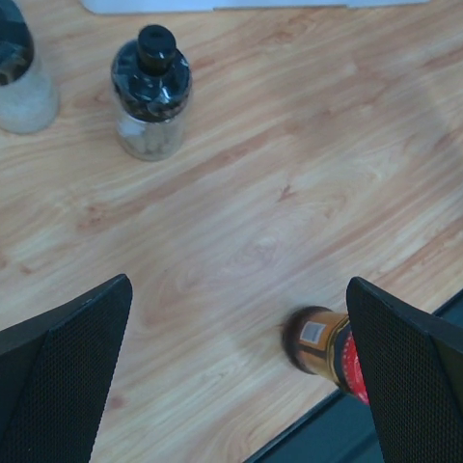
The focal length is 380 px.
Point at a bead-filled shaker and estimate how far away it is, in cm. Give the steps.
Position in the image: (151, 76)
Endpoints: (113, 96), (190, 90)
Size in pixels = √((190 - 113)² + (96 - 90)²) = 77 px
Actual size ≈ 5.6 cm
Depth = focal length × actual size / size in pixels = 380 × 5.6 / 77 = 27.6 cm
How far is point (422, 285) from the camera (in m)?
0.433
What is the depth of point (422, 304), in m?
0.430
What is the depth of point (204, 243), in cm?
37.5
